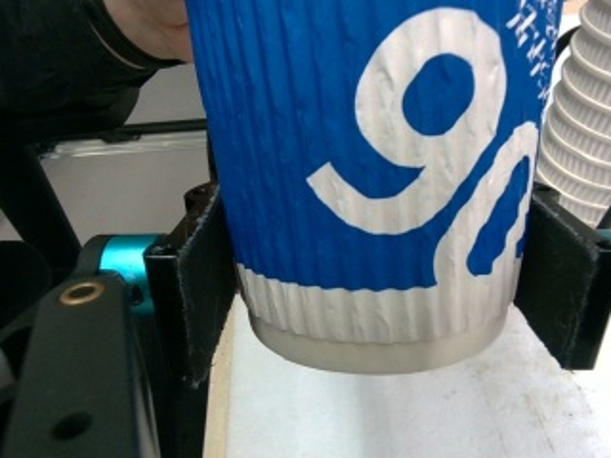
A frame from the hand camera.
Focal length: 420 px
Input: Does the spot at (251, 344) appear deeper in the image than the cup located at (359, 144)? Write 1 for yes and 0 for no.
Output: 1
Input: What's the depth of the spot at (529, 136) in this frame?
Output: ~7.0 cm
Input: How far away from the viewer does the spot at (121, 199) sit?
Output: ~128.1 cm
